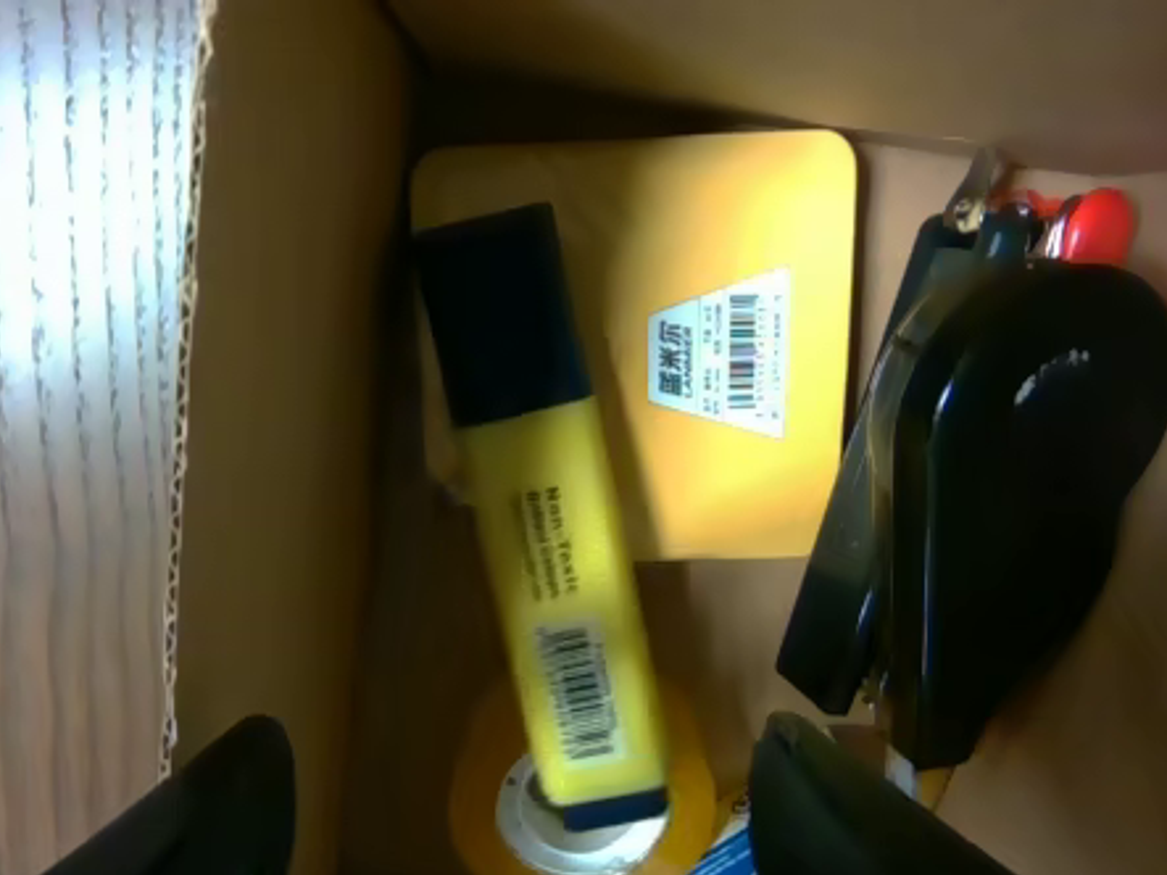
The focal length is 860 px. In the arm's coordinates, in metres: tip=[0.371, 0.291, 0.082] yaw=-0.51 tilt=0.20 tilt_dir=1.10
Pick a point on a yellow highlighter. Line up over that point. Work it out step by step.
Yellow highlighter: at (536, 528)
Going straight down, the gripper lands at: (517, 575)
Error right in the picture: about 0.003 m
Error up in the picture: about 0.010 m
Picture right, in the arm's axes = (cos(yaw), sin(yaw)) = (cos(-0.51), sin(-0.51)) = (0.873, -0.488)
Picture up, in the arm's axes = (-sin(yaw), cos(yaw)) = (0.488, 0.873)
Move = error right * picture right + error up * picture up = 0.003 * (0.873, -0.488) + 0.010 * (0.488, 0.873) = (0.007, 0.007) m
Target = tip + move = (0.371, 0.291) + (0.007, 0.007) = (0.378, 0.298) m
Length of the move = sqrt(0.007^2 + 0.007^2) = 0.010 m
Lined up before the move (within 0.02 m)? 0.010 < 0.02, so yes
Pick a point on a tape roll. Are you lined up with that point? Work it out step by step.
Tape roll: at (493, 857)
Going straight down, the gripper lands at: (517, 575)
Error right in the picture: about -0.005 m
Error up in the picture: about -0.066 m
Picture right, in the arm's axes = (cos(yaw), sin(yaw)) = (cos(-0.51), sin(-0.51)) = (0.873, -0.488)
Picture up, in the arm's axes = (-sin(yaw), cos(yaw)) = (0.488, 0.873)
Move = error right * picture right + error up * picture up = -0.005 * (0.873, -0.488) + (-0.066) * (0.488, 0.873) = (-0.037, -0.055) m
Target = tip + move = (0.371, 0.291) + (-0.037, -0.055) = (0.334, 0.236) m
Length of the move = sqrt((-0.037)^2 + (-0.055)^2) = 0.066 m
Lined up (within 0.02 m)? 0.066 >= 0.02, so no
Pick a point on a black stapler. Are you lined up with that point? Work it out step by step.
Black stapler: at (997, 502)
Going straight down, the gripper lands at: (517, 575)
Error right in the picture: about 0.073 m
Error up in the picture: about 0.023 m
Picture right, in the arm's axes = (cos(yaw), sin(yaw)) = (cos(-0.51), sin(-0.51)) = (0.873, -0.488)
Picture up, in the arm's axes = (-sin(yaw), cos(yaw)) = (0.488, 0.873)
Move = error right * picture right + error up * picture up = 0.073 * (0.873, -0.488) + 0.023 * (0.488, 0.873) = (0.075, -0.016) m
Target = tip + move = (0.371, 0.291) + (0.075, -0.016) = (0.446, 0.275) m
Length of the move = sqrt(0.075^2 + (-0.016)^2) = 0.077 m
Lined up (within 0.02 m)? 0.077 >= 0.02, so no
